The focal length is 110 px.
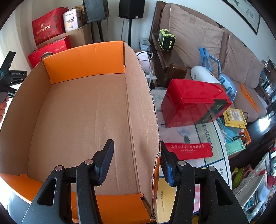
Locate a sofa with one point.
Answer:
(215, 43)

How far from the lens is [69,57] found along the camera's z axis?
206 millimetres

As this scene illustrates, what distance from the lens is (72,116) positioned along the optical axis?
0.638 ft

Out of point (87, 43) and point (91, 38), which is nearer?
point (87, 43)

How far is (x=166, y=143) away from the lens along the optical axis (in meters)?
0.26

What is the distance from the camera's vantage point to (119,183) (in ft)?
0.45

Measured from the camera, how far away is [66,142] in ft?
0.54

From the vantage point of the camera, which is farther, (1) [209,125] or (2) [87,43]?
(2) [87,43]

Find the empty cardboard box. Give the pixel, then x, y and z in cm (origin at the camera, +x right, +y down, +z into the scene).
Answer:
(86, 112), at (-10.1, -0.5, 20.1)

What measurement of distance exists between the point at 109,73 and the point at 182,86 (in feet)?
0.62

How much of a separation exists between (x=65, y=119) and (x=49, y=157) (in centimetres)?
8.8

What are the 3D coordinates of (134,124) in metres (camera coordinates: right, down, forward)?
(-0.002, 0.015, 0.170)

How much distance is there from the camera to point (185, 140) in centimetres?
27.2

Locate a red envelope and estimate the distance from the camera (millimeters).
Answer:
(189, 150), 250 millimeters

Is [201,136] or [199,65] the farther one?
[199,65]

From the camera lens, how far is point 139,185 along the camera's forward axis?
0.13 m

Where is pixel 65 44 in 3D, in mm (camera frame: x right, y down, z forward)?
(-405, -406, 410)

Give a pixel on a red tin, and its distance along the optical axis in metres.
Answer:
(193, 103), 0.204 metres

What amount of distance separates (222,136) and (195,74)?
41.7 cm

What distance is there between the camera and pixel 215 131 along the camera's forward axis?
0.957 ft

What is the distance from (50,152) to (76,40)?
676 mm
